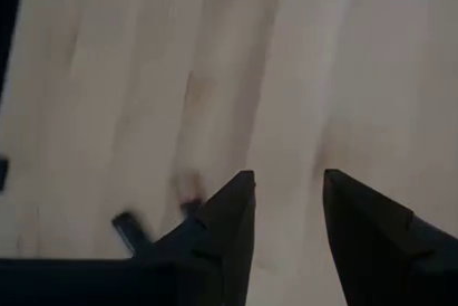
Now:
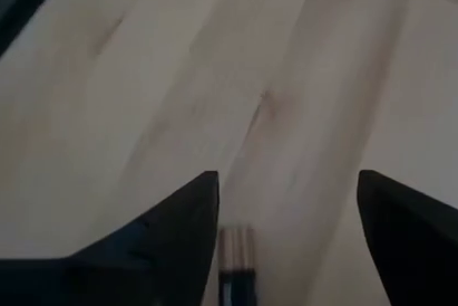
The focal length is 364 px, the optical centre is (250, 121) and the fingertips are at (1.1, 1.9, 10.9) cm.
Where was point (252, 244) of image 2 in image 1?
[197, 183]
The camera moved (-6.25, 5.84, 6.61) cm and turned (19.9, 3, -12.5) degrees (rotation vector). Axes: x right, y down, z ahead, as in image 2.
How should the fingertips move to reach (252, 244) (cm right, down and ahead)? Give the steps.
Match in image 1: (197, 183)
Lens distortion: small
With the camera's turn undone = (197, 183) rotated by (-19.9, -3, 12.5) degrees = (140, 310)
Parallax in x = 140 − 252 = -112 px
Pixels from centre = 140 − 250 = -110 px
Depth = (focal length × move right − pixels from centre × move ahead) ÷ parallax = (364 × (-6.25) − (-110) × 6.61) ÷ (-112) = (-2275 − (-727.1)) ÷ (-112) = -1547.9 ÷ (-112) = 13.8 cm
Right of the camera = (x − centre x) × depth ÷ focal length = (252 − 250) × 13.8 ÷ 364 = 0.1 cm
Down from the camera = (y − centre y) × depth ÷ focal length = (244 − 121) × 13.8 ÷ 364 = 4.7 cm
Offset = (right, down, depth) − fingertips = (0.1, 4.7, 13.8) − (1.1, 1.9, 10.9) = (-1.0, 2.8, 2.9) cm
Between the fingers? no
